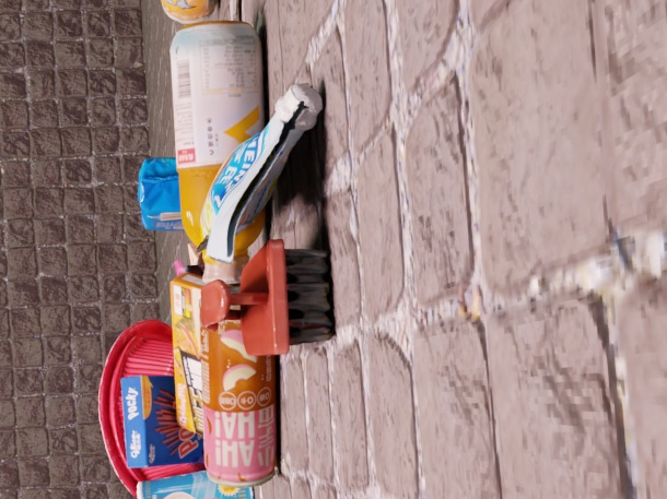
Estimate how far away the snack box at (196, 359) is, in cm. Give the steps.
Opposite edges: (193, 271), (200, 434)
Actual size across the view ~ 14.4 cm
Size in the image = sqrt((200 - 193)**2 + (434 - 271)**2) = 163 px
Focal length ~ 1000 px
Distance = focal length * actual size / size in the image = 1000 * 14.4 / 163 = 88.3 cm
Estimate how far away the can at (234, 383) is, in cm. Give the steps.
Opposite edges: (228, 285), (232, 486)
Actual size across the view ~ 15.4 cm
Size in the image = sqrt((232 - 228)**2 + (486 - 285)**2) = 201 px
Distance = focal length * actual size / size in the image = 1000 * 15.4 / 201 = 76.6 cm
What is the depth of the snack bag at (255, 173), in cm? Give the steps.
Opposite edges: (309, 85), (206, 255)
Actual size across the view ~ 12.4 cm
Size in the image = sqrt((309 - 206)**2 + (255 - 85)**2) = 199 px
Distance = focal length * actual size / size in the image = 1000 * 12.4 / 199 = 62.3 cm
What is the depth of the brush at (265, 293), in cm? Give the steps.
Opposite edges: (201, 297), (332, 298)
Actual size across the view ~ 8.0 cm
Size in the image = sqrt((332 - 201)**2 + (298 - 297)**2) = 131 px
Distance = focal length * actual size / size in the image = 1000 * 8.0 / 131 = 61.1 cm
